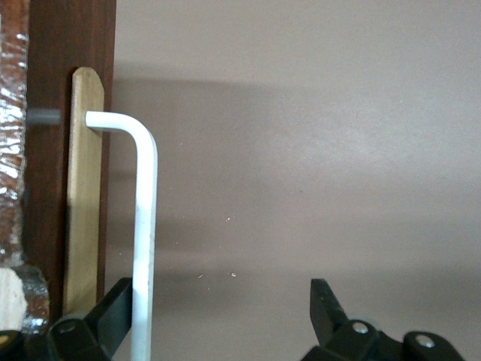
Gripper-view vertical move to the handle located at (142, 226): Up
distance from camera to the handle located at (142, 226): 13.1cm
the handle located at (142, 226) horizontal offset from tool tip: Left by 3.5cm
